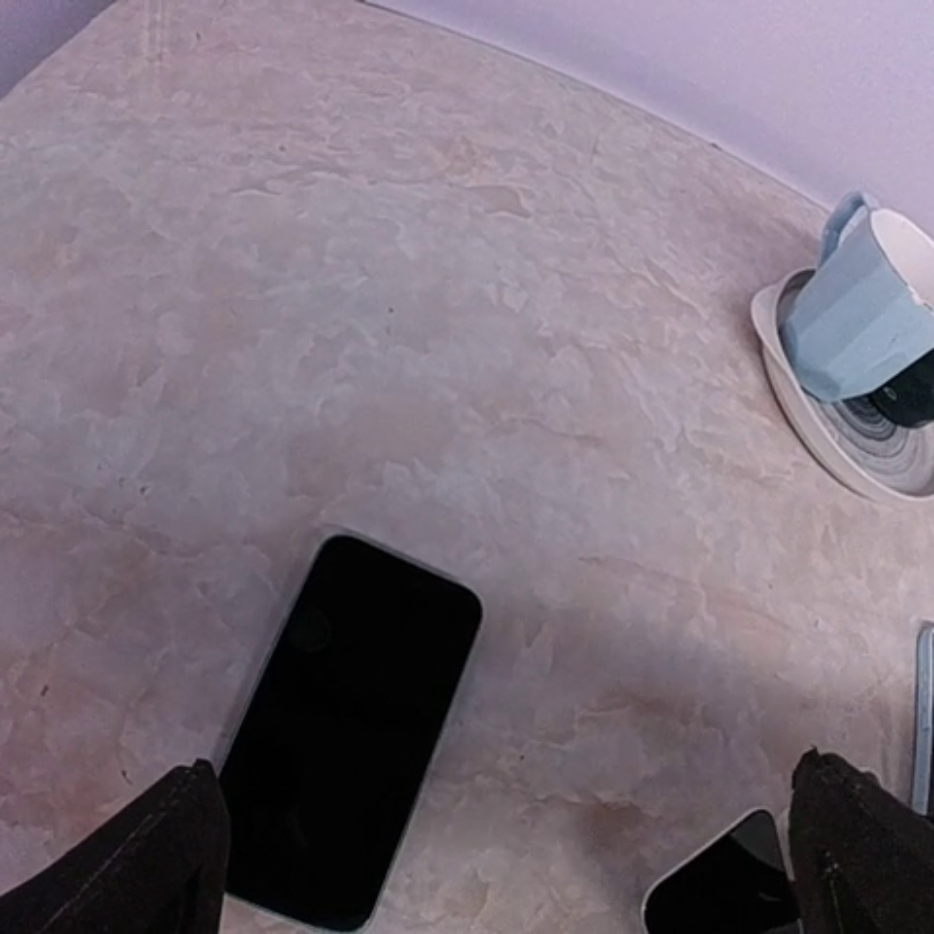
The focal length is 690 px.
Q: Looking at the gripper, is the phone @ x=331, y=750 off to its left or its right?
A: left
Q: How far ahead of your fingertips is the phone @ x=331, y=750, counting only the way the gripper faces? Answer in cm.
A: about 10.2 cm
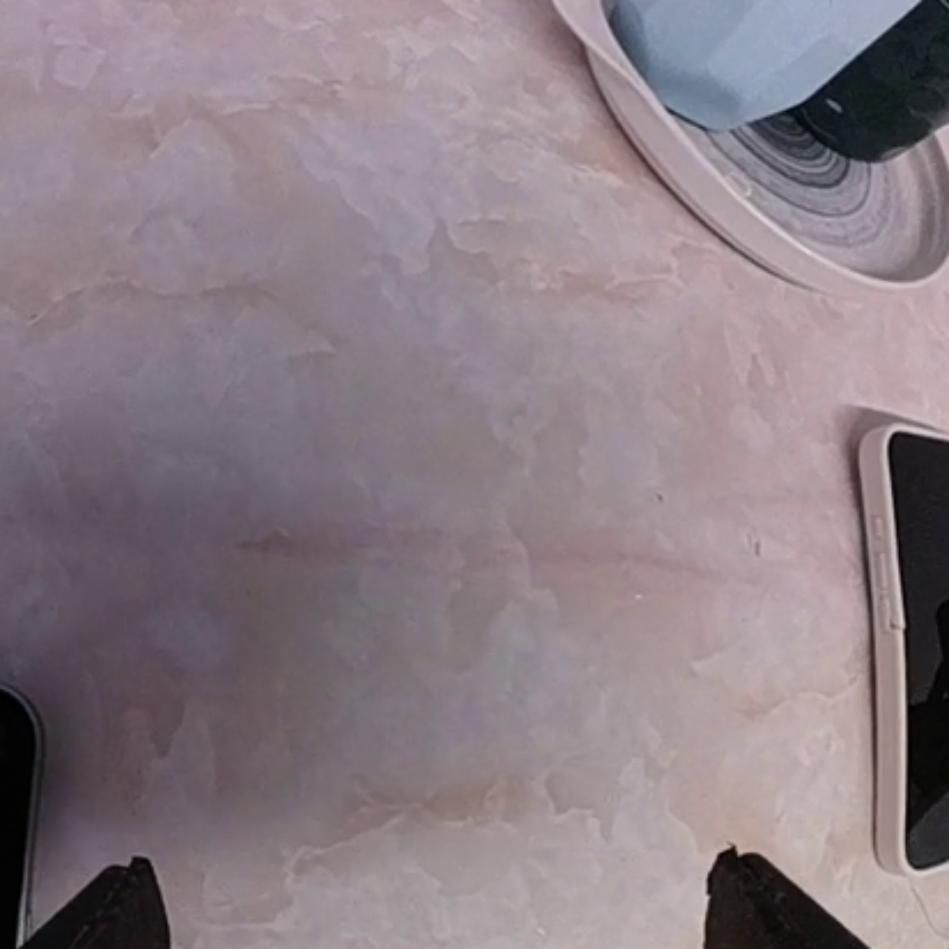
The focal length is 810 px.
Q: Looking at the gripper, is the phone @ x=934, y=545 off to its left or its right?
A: right
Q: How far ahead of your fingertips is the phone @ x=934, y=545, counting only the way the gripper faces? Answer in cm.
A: about 14.3 cm
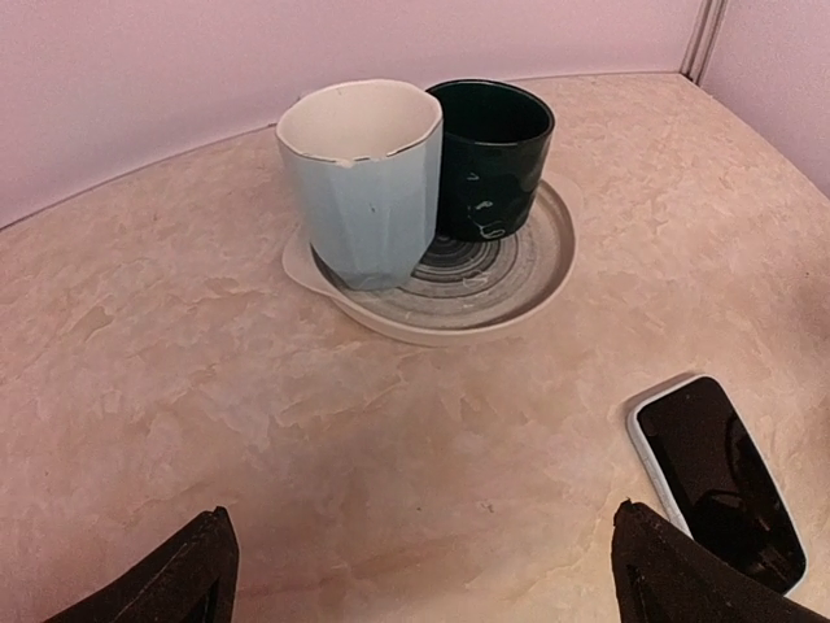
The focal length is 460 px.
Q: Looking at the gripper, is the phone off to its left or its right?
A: right
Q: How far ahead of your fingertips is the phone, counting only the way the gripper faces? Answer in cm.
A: about 7.9 cm
